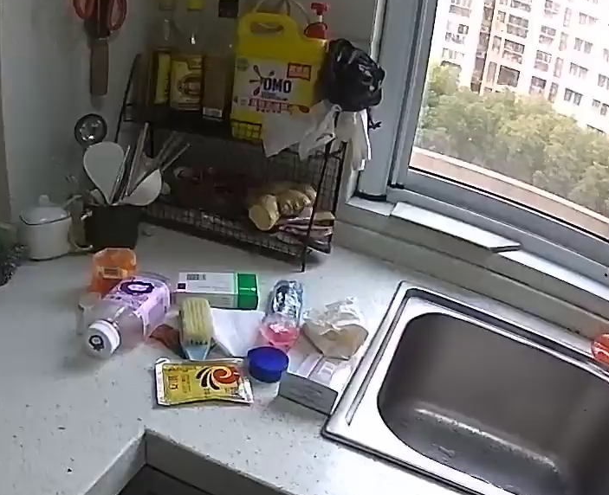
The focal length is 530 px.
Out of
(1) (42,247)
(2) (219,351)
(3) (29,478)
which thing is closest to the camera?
(3) (29,478)

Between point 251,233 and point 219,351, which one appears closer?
point 219,351

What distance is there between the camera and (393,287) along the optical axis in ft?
2.681

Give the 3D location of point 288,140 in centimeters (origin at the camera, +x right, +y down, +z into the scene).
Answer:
(-2.0, -15.6, 76.1)

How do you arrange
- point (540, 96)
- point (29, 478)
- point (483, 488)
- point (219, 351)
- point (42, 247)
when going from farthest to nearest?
point (540, 96), point (42, 247), point (219, 351), point (483, 488), point (29, 478)

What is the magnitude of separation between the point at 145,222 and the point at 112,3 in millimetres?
387

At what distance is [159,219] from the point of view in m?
0.892

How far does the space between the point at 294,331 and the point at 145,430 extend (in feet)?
0.678

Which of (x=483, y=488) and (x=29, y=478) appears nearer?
(x=29, y=478)

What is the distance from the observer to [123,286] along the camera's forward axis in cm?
59.4

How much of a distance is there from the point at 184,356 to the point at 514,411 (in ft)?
1.795

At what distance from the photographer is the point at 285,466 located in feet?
1.449

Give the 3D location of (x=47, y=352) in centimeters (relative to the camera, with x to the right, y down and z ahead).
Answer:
(-28.5, 10.8, 52.9)

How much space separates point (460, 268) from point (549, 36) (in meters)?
0.451

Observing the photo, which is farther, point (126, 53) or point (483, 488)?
point (126, 53)

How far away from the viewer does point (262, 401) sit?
51.8 centimetres

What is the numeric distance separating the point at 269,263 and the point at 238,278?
0.415 feet

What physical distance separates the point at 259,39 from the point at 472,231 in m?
0.463

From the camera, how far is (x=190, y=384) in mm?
515

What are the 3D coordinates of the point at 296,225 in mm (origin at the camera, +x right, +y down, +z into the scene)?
(-11, -34, 824)

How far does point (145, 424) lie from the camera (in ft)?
1.500

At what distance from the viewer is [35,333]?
0.557 metres

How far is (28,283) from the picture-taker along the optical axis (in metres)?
0.659
